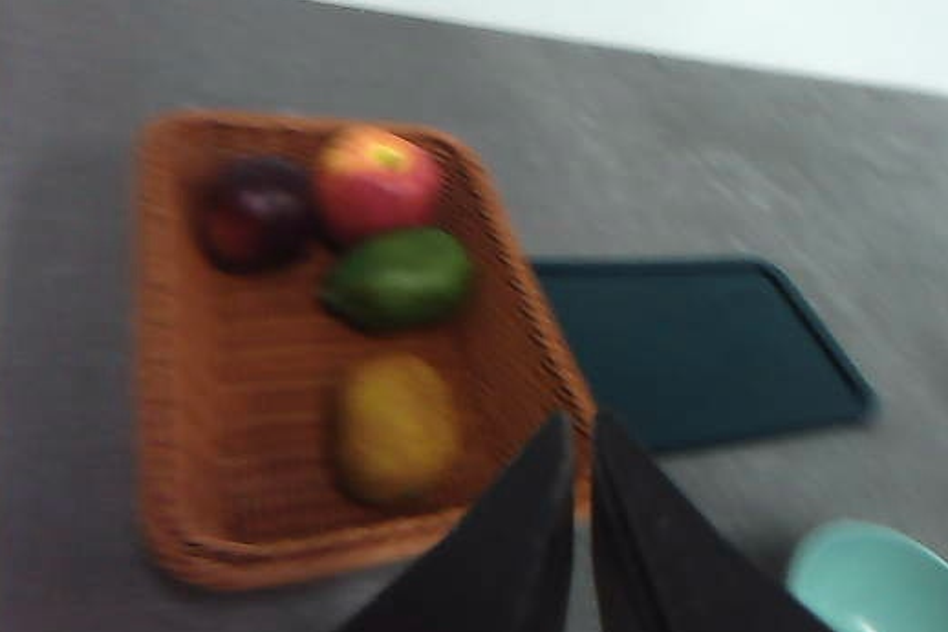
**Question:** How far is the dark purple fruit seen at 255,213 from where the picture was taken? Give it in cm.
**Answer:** 43.8 centimetres or so.

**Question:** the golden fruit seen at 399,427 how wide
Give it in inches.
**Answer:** That'd be about 2.2 inches.

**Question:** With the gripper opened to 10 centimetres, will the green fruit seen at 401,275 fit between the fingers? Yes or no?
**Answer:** yes

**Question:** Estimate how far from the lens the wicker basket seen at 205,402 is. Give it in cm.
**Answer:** Estimated at 38.8 centimetres.

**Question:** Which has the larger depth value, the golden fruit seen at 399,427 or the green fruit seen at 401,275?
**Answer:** The green fruit is further.

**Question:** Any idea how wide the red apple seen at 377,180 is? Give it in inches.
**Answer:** Looks like 2.8 inches.

